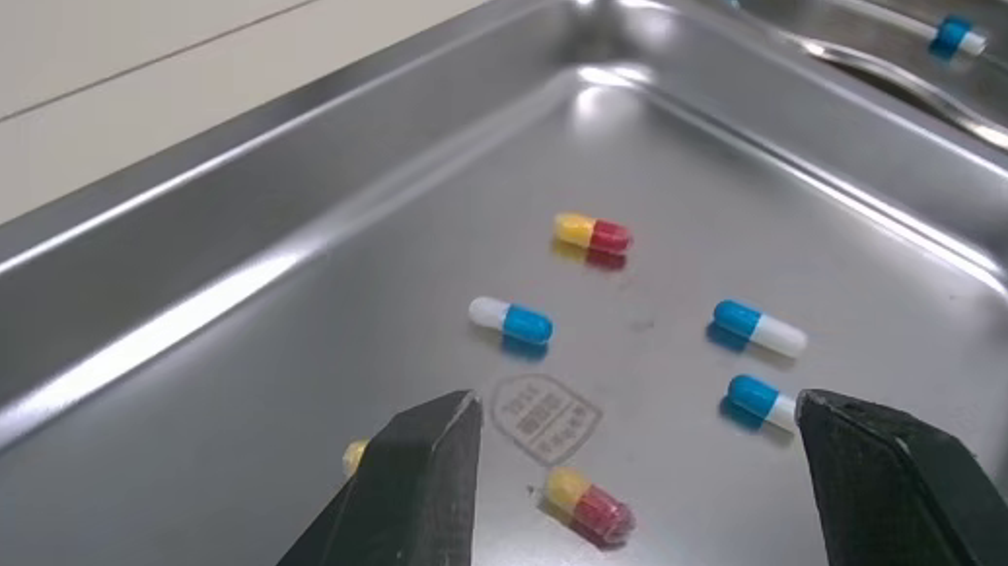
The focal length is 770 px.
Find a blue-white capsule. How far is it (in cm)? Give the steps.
Location: (512, 321)
Edges: (472, 305), (550, 335)
Size in the image = √((550 - 472)² + (335 - 305)²) = 84 px
Real size ≈ 2.1 cm
Depth = focal length × real size / size in the image = 770 × 2.1 / 84 = 19.2 cm
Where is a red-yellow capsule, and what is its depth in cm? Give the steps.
Location: (582, 230)
Edges: (556, 224), (631, 242)
Size in the image = √((631 - 556)² + (242 - 224)²) = 77 px
Real size ≈ 2.1 cm
Depth = focal length × real size / size in the image = 770 × 2.1 / 77 = 21.0 cm
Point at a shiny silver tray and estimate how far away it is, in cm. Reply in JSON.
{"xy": [180, 337], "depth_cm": 17.0}
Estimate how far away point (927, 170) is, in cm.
23.1
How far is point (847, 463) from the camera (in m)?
0.088
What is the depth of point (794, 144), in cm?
24.7
